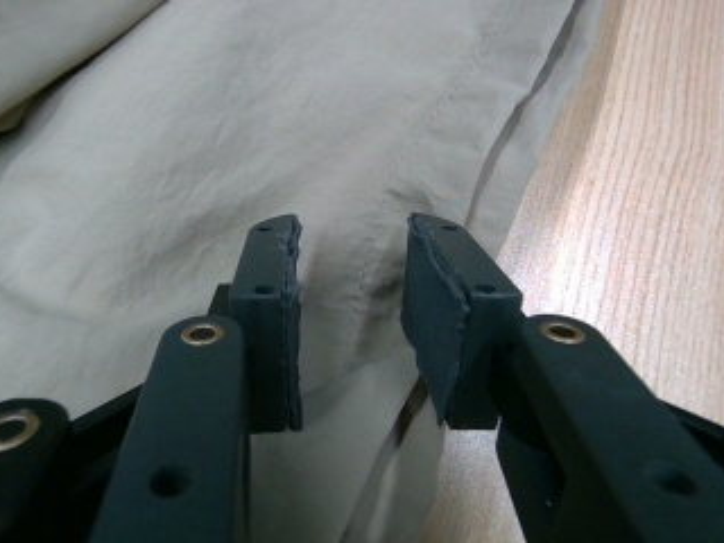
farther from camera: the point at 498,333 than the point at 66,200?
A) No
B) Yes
A)
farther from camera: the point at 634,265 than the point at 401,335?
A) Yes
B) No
A)
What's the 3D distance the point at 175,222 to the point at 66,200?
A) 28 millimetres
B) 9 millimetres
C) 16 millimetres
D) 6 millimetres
A)
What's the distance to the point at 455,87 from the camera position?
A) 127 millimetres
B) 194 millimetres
A)
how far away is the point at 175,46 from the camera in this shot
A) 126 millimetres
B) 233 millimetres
A)
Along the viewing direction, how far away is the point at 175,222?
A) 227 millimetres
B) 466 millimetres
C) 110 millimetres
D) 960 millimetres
C)
